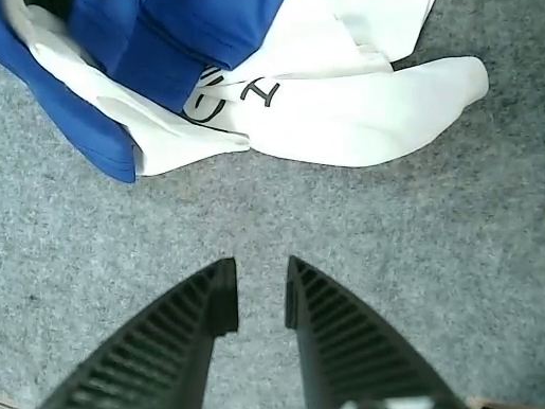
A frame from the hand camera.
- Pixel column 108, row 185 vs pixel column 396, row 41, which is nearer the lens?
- pixel column 396, row 41
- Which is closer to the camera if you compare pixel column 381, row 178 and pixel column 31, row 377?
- pixel column 381, row 178
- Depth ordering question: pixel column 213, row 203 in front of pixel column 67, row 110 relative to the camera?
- no
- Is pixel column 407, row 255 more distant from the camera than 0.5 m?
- no
